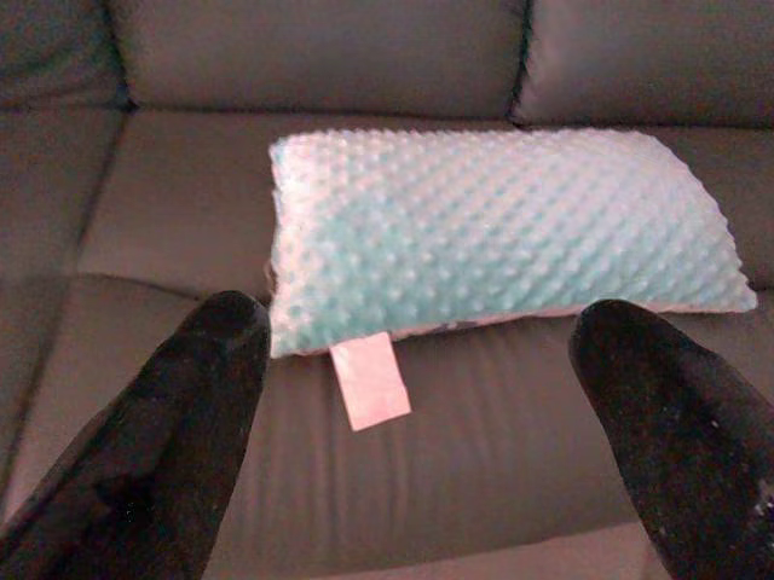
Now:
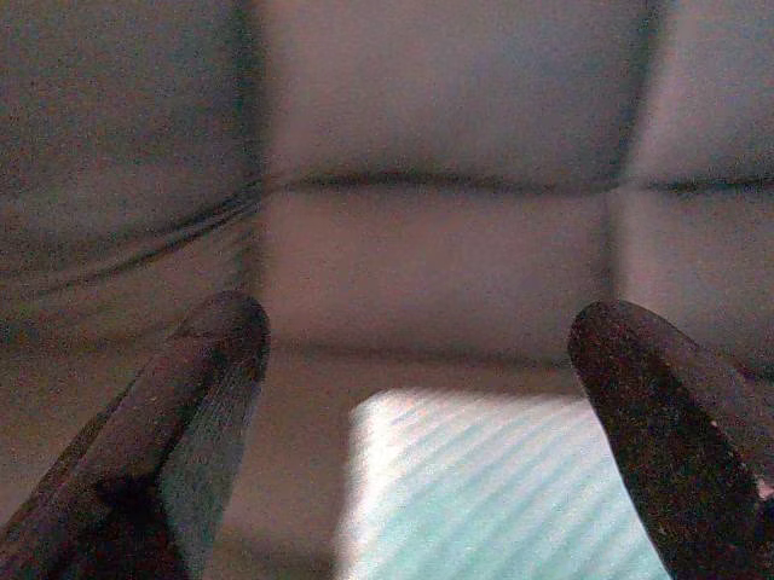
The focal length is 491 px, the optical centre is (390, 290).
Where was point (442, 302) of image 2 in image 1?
[345, 44]
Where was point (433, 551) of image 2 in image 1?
[356, 258]
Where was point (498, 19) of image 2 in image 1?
out of view
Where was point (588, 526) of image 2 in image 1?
[497, 227]
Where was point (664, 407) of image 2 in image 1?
on the gripper
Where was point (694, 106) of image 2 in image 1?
out of view
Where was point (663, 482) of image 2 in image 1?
on the gripper
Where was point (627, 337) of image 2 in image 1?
on the gripper
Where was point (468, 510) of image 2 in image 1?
[387, 222]
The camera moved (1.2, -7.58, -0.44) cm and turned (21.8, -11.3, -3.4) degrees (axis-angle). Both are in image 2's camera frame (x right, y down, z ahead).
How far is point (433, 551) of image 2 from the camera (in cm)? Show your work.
In image 1: (356, 258)
Lens distortion: small
Corrected for the turn = (356, 258) rotated by (-21.8, 11.3, 3.4) degrees = (451, 452)
Shift in y = 452 - 551 = -99 px
Pixels from centre = 452 - 290 = 162 px
Depth = (focal length × move down - pixels from centre × move ahead) / shift = (491 × (-7.58) - 162 × (-0.44)) / (-99) = (-3721.78 - (-71.28)) / (-99) = -3650.5 / (-99) = 36.9 cm
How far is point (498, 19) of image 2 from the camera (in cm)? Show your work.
In image 1: out of view, so can't triangulate
Estimated depth ≈ 58.8 cm
